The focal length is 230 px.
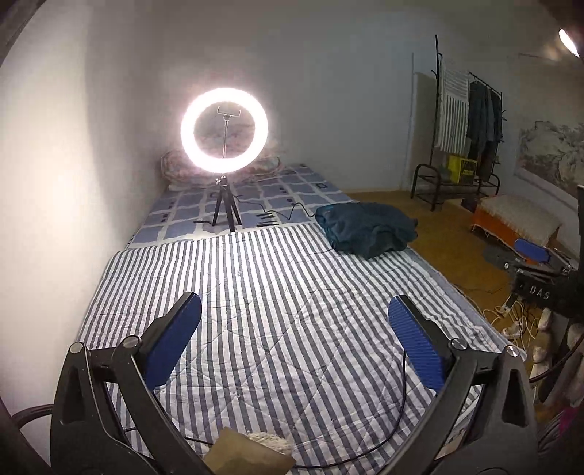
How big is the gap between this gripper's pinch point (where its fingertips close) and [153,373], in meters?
0.090

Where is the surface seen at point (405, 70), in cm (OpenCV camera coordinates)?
(136.5, -193.6, 192.3)

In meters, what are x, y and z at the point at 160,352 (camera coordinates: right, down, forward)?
(-0.050, 0.045, 0.065)

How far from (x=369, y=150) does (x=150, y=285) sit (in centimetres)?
244.1

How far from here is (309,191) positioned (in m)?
1.269

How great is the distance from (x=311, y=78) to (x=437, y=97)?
4.483ft

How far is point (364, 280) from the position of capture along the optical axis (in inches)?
22.24

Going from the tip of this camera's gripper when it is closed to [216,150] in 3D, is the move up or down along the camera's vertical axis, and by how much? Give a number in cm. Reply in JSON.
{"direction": "up", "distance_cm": 30.7}

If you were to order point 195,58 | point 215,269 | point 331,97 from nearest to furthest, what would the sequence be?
1. point 215,269
2. point 195,58
3. point 331,97

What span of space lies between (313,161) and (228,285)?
1.885 meters

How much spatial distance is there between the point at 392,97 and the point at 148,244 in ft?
8.821

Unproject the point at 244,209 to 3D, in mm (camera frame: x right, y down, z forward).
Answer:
(-217, -106, 1019)

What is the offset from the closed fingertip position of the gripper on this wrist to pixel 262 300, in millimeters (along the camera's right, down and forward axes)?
(-70, 127, 385)

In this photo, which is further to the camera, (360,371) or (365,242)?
(365,242)

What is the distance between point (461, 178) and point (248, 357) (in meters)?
2.982

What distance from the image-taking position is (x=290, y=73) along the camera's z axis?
170.0 centimetres

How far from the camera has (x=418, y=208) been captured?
2.207 metres

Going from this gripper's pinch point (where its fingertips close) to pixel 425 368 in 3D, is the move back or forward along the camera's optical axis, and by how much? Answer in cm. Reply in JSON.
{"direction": "back", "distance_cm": 6.7}

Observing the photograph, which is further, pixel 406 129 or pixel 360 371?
pixel 406 129

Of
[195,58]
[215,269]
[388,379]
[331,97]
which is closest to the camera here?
[388,379]

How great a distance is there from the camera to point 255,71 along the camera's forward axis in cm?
160.7

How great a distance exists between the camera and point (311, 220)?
89.5 cm

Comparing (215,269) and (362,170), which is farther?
(362,170)

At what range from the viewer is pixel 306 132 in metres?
2.026

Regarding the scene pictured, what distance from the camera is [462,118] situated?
1811 mm

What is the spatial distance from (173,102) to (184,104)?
0.108 m

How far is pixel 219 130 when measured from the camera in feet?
2.227
